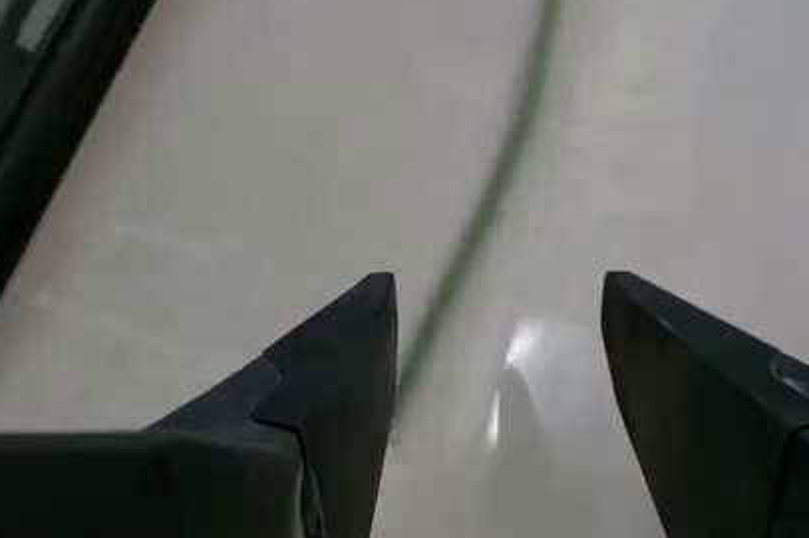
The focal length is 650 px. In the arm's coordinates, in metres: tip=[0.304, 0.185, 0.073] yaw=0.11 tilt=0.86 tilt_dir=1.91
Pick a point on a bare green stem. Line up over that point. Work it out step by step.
Bare green stem: pixel (523, 128)
Spot straight below the gripper: (548, 386)
Offset right in the image ≈ -0.001 m
Offset up in the image ≈ 0.078 m
Image right, in the arm's axes = (cos(yaw), sin(yaw)) = (cos(0.11), sin(0.11)) = (0.994, 0.110)
Image up, in the arm's axes = (-sin(yaw), cos(yaw)) = (-0.110, 0.994)
Move = offset right · image right + offset up · image up = -0.001 · (0.994, 0.110) + 0.078 · (-0.110, 0.994) = (-0.010, 0.077) m
Goal = tip + move = (0.304, 0.185) + (-0.010, 0.077) = (0.294, 0.262) m
Length of the move = √((-0.010)² + 0.077²) = 0.078 m
Lined up already (within 0.02 m)? 0.078 ≥ 0.02, so no
